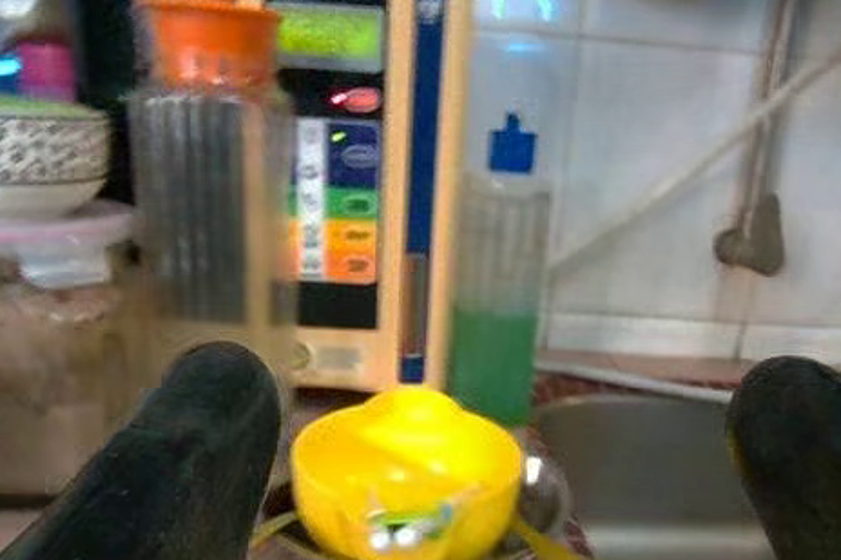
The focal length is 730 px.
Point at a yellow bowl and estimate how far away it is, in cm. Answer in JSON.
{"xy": [405, 477], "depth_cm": 38.0}
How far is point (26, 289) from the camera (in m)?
0.335
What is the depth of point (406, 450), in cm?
38.8
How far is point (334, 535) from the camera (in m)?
0.303
